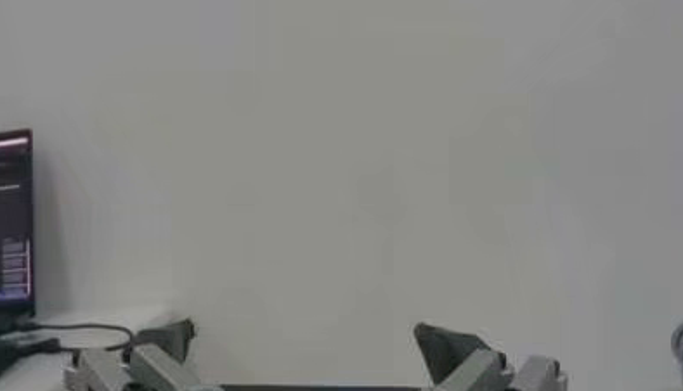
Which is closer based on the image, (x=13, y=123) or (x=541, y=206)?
(x=541, y=206)

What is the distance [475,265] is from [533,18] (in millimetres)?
299

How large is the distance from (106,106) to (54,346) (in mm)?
329

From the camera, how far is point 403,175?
0.709 m

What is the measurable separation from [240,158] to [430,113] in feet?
0.803

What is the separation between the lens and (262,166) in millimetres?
726

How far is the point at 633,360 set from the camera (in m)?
0.689

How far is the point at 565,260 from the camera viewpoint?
0.693m

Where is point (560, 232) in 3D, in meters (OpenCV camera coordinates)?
(0.254, 0.043, 0.693)

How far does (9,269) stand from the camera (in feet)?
2.340

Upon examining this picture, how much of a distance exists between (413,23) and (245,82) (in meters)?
0.221

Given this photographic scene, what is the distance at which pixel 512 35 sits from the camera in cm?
69.2

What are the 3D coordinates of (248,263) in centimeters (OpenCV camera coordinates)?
(-12.2, 8.8, 73.3)

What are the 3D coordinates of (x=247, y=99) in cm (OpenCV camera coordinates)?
(-12.3, -12.4, 72.5)

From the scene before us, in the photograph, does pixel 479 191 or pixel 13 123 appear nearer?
pixel 479 191

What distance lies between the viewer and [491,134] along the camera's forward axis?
2.287 ft

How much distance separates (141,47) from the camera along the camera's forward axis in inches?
28.97

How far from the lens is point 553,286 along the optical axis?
0.695m

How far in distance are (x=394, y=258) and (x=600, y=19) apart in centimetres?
36.5

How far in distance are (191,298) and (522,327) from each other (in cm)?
41.5
